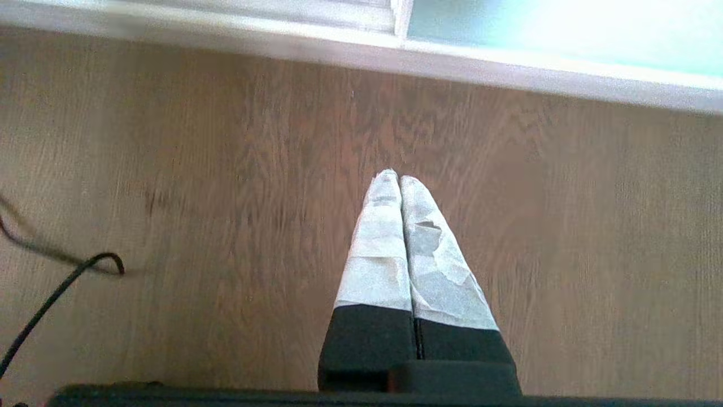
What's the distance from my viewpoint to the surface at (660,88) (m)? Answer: Close to 0.536 m.
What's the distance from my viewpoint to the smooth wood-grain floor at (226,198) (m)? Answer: Close to 0.589 m.
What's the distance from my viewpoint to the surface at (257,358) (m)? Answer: Close to 0.574 m.
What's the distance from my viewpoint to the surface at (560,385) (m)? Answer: Close to 0.575 m.
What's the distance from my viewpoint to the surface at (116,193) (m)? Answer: Close to 0.586 m.
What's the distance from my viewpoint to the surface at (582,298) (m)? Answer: Close to 0.583 m.
